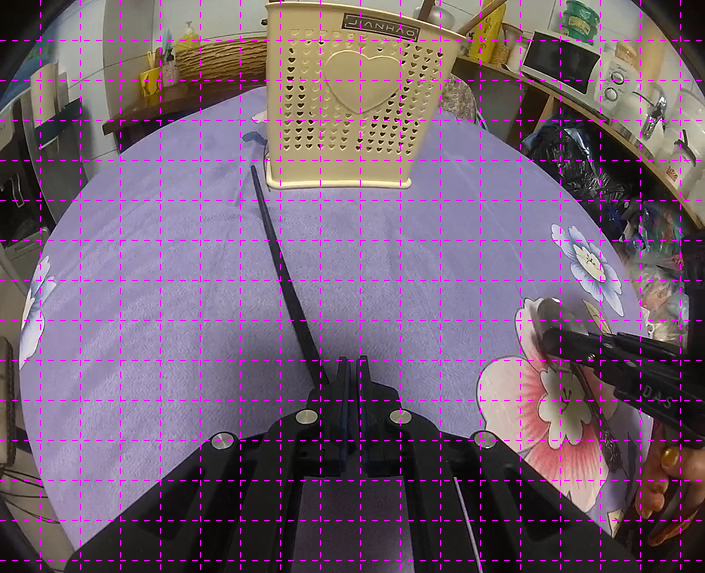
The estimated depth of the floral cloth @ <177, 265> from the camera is 15 centimeters.
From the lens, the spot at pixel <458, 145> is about 35 centimeters away.
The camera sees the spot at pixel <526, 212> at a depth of 27 centimeters.
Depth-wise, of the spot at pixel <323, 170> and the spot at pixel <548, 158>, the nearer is the spot at pixel <323, 170>.
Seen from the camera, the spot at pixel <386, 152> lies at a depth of 20 centimeters.
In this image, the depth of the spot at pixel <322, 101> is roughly 15 centimeters.
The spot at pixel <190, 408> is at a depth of 10 centimeters.
